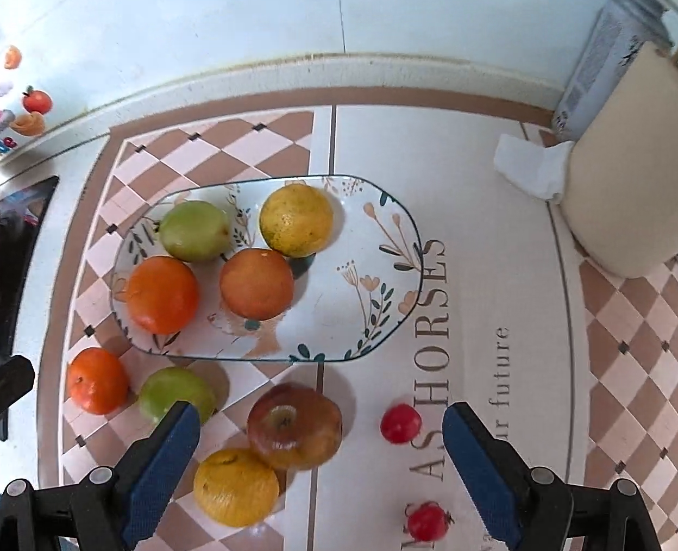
What's the camera's distance to the point at (429, 437)?
0.230 metres
Distance of the point at (199, 278) from camera < 0.5 metres? (Y/N)
Y
Estimate how far from the lens the point at (214, 234) is.
0.250 metres
depth from camera for the point at (498, 413)
0.232 metres
is the point at (347, 446) further away than 0.4 metres from cam
(Y/N)
N
From the camera, how far is the point at (244, 195)?
0.291 metres
For this image, determine the depth of the point at (279, 172).
0.323 metres
